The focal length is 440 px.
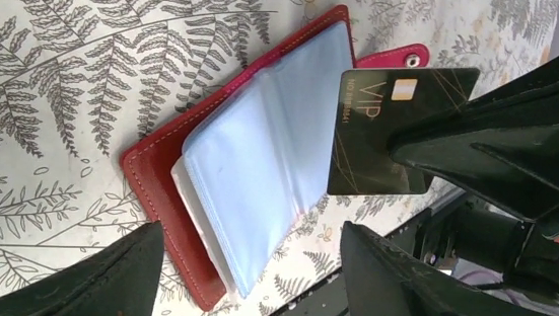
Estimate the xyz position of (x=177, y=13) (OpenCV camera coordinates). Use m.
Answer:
(-0.042, -0.059, 0.178)

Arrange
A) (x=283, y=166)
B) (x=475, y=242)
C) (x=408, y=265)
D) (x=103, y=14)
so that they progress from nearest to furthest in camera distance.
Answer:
(x=408, y=265)
(x=103, y=14)
(x=283, y=166)
(x=475, y=242)

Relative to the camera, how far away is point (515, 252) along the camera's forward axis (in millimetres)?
448

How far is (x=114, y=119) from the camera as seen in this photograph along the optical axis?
167 mm

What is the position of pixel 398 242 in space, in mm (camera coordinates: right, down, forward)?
(111, 80, 412)

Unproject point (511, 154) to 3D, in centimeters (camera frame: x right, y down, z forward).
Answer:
(10.2, -0.1, 19.7)

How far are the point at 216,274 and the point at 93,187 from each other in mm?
86

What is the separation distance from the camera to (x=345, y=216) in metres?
0.326

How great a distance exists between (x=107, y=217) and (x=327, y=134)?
0.140m

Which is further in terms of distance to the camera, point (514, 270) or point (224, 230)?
point (514, 270)

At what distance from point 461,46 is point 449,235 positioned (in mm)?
202

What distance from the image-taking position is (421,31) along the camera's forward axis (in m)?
0.345

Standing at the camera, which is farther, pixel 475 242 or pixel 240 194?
pixel 475 242

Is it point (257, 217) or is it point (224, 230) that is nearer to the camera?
point (224, 230)

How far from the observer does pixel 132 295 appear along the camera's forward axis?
10.9 cm

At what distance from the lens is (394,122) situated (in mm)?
196

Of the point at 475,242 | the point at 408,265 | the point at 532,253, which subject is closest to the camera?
the point at 408,265

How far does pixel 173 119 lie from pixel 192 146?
0.92 inches

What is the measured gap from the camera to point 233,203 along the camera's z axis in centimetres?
20.1

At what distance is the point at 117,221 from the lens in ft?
0.586

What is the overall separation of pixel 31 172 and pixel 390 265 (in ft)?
0.404

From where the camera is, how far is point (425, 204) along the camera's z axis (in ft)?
1.457

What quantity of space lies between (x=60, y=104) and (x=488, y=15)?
427 millimetres
